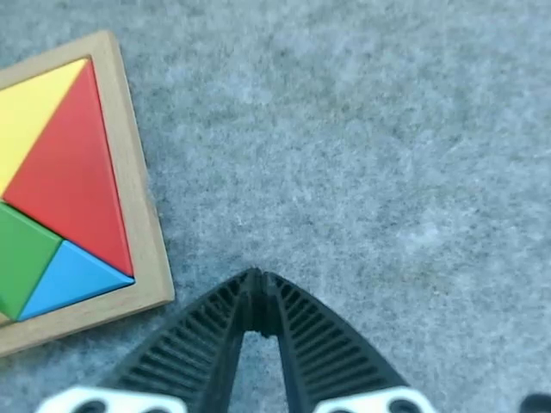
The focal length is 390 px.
<question>How far into the scene is the point at 92,59, counting from the camera?</question>
<answer>From the viewpoint of this photo, the point at 92,59 is 0.168 metres away.</answer>
<question>How far into the scene is the point at 449,255, counting from the camera?</question>
<answer>From the viewpoint of this photo, the point at 449,255 is 0.138 metres away.</answer>
<question>How far into the scene is the point at 183,65, counting from the camera?</question>
<answer>From the viewpoint of this photo, the point at 183,65 is 0.170 metres away.</answer>
<question>How far into the scene is the point at 301,105, counting from the camera?</question>
<answer>From the viewpoint of this photo, the point at 301,105 is 0.158 metres away.</answer>
<question>How far into the scene is the point at 91,400, counting from the camera?</question>
<answer>From the viewpoint of this photo, the point at 91,400 is 0.075 metres away.</answer>
<question>How far into the scene is the point at 83,305, counting from the camera?</question>
<answer>From the viewpoint of this photo, the point at 83,305 is 0.144 metres away.</answer>
<question>please estimate depth for the point at 525,33</question>
<answer>The point at 525,33 has a depth from the camera of 0.150 metres.</answer>
<question>Report the point-to-point distance between the point at 525,33 and the point at 301,105.</question>
<answer>The point at 525,33 and the point at 301,105 are 0.091 metres apart.</answer>
